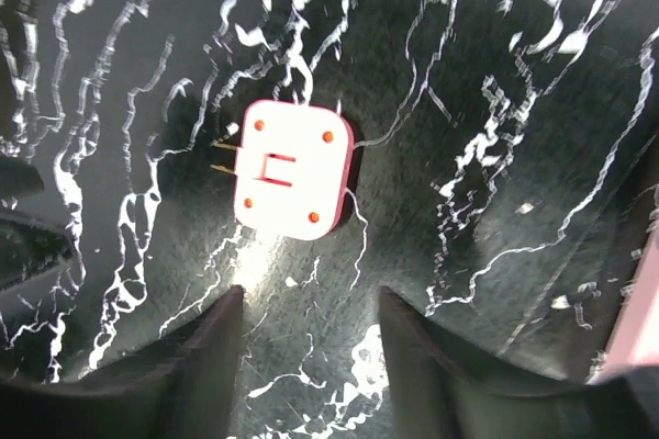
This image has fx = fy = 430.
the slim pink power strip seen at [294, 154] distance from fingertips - 3.5 inches.
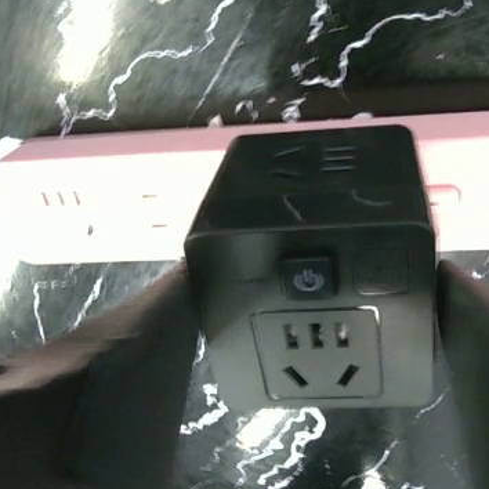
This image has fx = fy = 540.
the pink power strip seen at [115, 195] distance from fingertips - 3.6 inches.
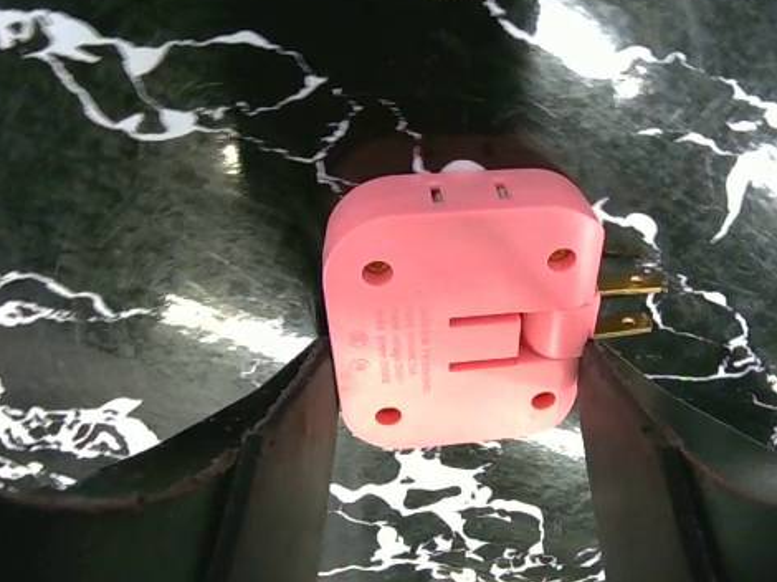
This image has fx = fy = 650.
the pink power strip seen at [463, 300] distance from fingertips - 1.1 inches.
